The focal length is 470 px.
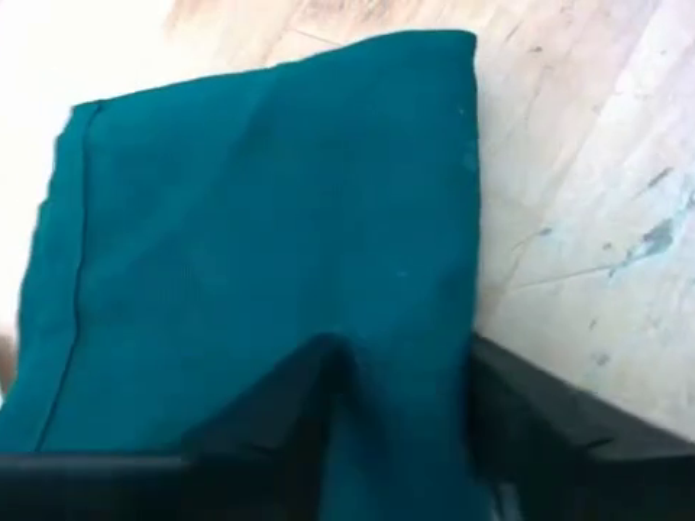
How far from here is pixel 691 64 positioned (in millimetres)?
90

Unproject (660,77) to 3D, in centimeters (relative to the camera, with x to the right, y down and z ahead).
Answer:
(6.1, -3.6, 9.1)

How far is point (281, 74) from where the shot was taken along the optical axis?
120 mm

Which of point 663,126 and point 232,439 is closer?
point 232,439

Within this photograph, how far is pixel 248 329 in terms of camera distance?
0.116m

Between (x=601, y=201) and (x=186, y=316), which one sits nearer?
(x=601, y=201)

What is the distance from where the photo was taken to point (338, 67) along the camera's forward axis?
0.379 ft

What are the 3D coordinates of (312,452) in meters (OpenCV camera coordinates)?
(-0.006, 0.032, 0.077)

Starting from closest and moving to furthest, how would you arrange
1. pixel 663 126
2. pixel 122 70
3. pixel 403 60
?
pixel 663 126
pixel 403 60
pixel 122 70

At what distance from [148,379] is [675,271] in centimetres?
12.3

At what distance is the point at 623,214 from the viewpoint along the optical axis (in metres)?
0.091

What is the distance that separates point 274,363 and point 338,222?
0.037 meters

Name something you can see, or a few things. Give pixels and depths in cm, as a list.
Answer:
- teal cloth (400, 413): 9.8 cm

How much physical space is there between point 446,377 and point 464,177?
0.139 feet

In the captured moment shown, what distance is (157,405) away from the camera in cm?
12.0

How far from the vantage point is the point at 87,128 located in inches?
5.42

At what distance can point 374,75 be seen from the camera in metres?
0.113

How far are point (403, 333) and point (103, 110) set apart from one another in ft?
0.356
